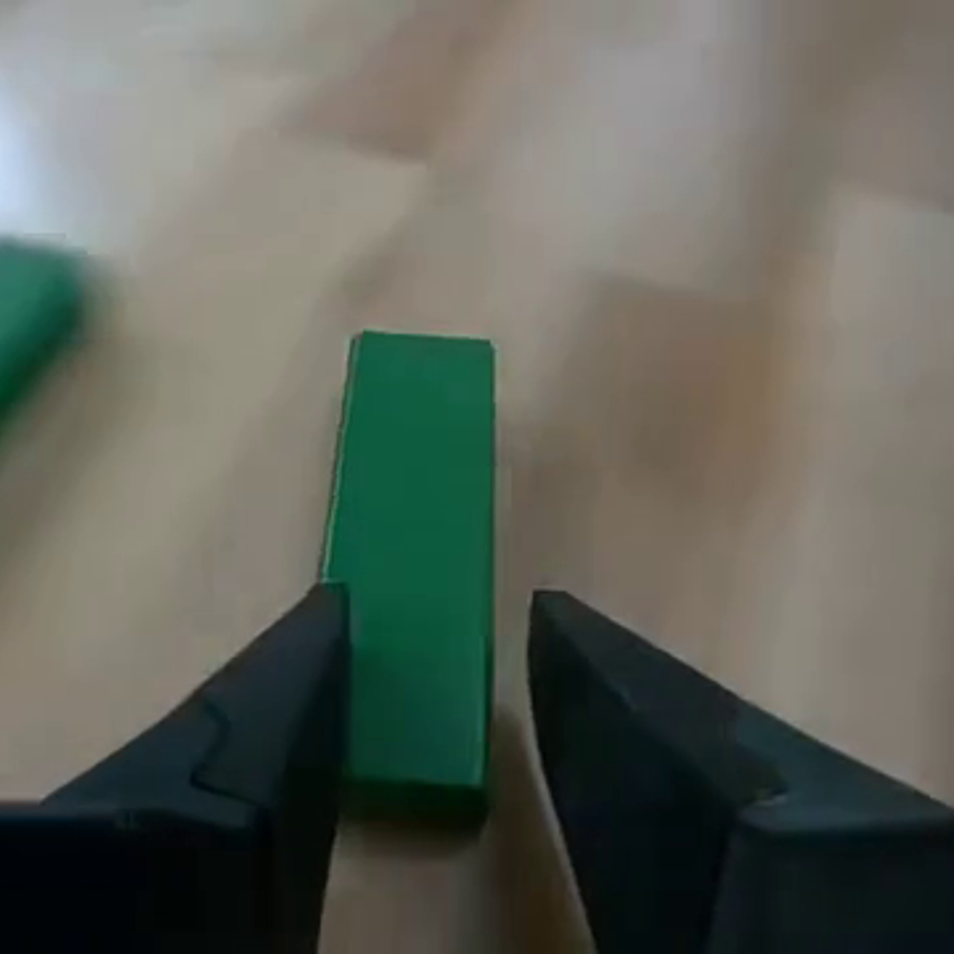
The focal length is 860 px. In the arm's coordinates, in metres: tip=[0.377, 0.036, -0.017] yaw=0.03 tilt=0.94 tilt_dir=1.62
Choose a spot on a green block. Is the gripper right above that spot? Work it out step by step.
Green block: pixel (412, 541)
Spot straight below the gripper: (448, 633)
Error right in the picture ≈ -0.004 m
Error up in the picture ≈ 0.007 m
Picture right, in the arm's axes = (cos(yaw), sin(yaw)) = (cos(0.03), sin(0.03)) = (1.000, 0.030)
Picture up, in the arm's axes = (-sin(yaw), cos(yaw)) = (-0.030, 1.000)
Move = error right · picture right + error up · picture up = -0.004 · (1.000, 0.030) + 0.007 · (-0.030, 1.000) = (-0.004, 0.007) m
Target = tip + move = (0.377, 0.036) + (-0.004, 0.007) = (0.373, 0.043) m
Length of the move = √((-0.004)² + 0.007²) = 0.008 m
Lined up (within 0.02 m)? 0.008 < 0.02, so yes
